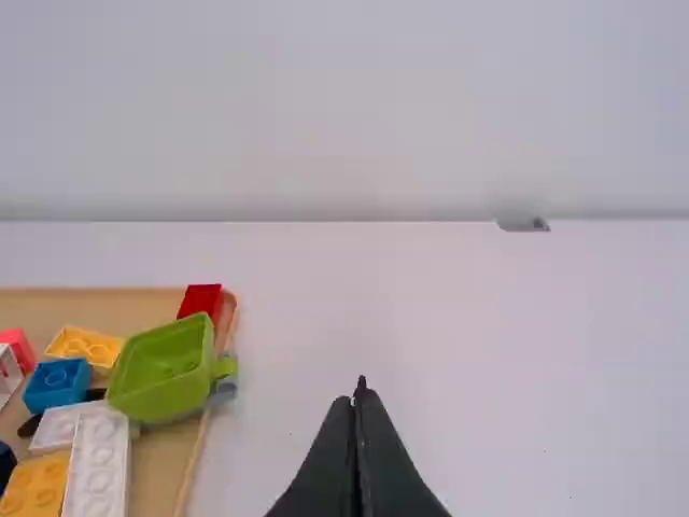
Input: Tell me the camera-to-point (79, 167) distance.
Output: 0.539 m
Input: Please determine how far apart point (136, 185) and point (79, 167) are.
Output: 0.071 m
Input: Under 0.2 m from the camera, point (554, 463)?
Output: No
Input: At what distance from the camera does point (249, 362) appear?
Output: 0.353 m
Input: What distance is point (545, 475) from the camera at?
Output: 0.273 m
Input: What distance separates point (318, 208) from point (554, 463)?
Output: 0.413 m
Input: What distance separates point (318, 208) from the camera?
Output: 0.584 m
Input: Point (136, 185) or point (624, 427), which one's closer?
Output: Point (624, 427)
